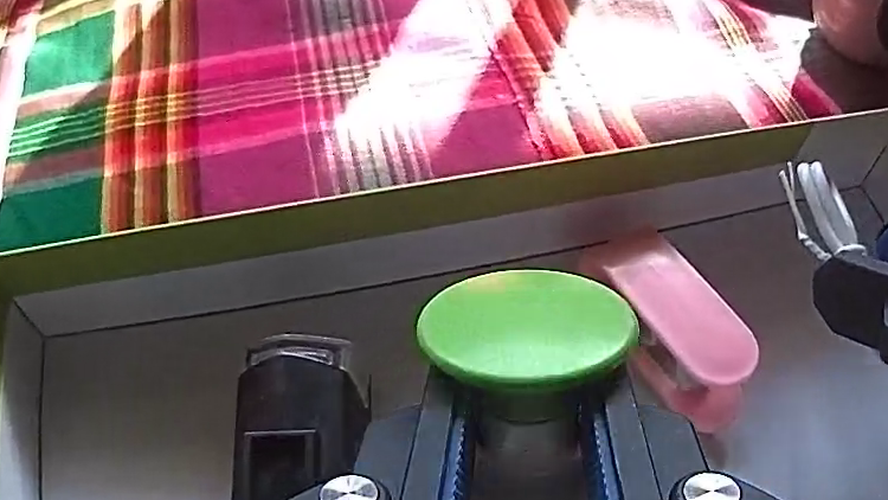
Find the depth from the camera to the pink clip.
about 14.4 cm

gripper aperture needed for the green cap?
about 3.3 cm

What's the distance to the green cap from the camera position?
about 10.6 cm

